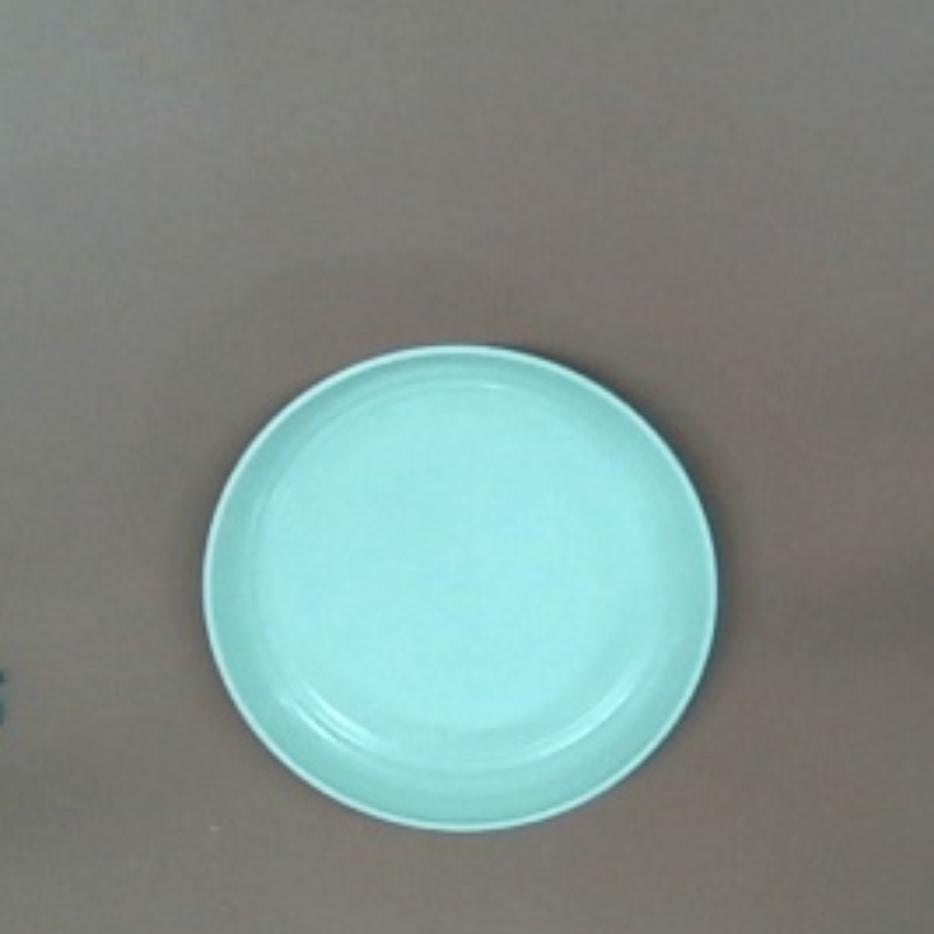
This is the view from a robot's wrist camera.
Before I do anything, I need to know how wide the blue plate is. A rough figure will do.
approx. 8 in

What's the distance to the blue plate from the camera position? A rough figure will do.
approx. 21 in

